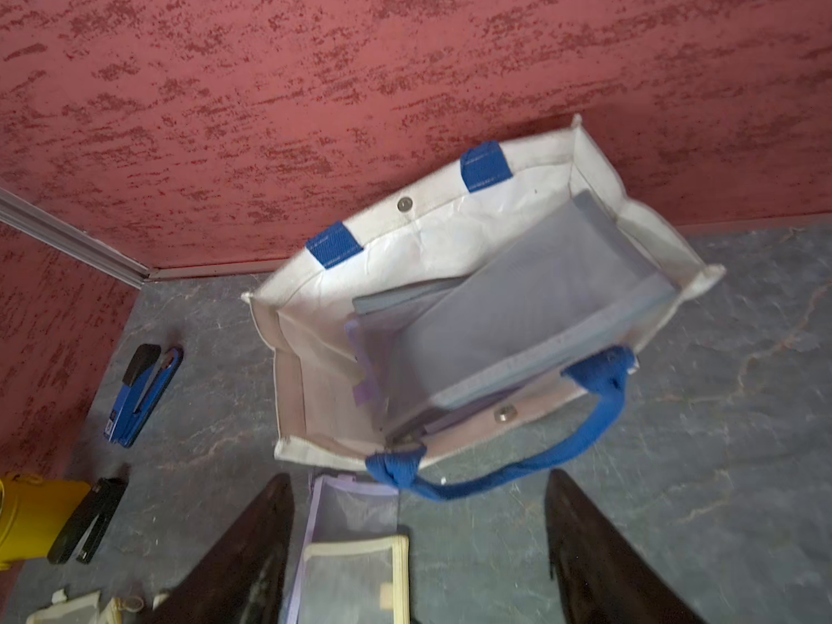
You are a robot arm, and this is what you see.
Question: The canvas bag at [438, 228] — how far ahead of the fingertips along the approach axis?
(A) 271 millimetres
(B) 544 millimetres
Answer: A

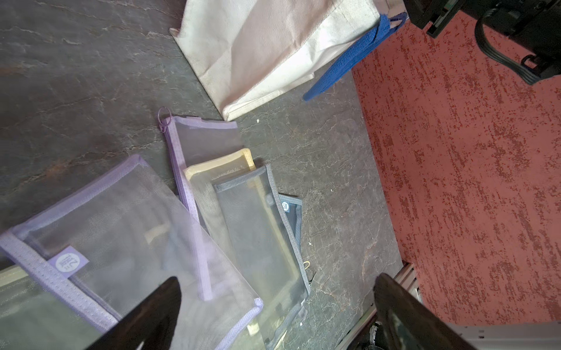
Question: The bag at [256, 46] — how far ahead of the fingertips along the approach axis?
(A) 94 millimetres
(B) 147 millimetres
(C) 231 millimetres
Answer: C

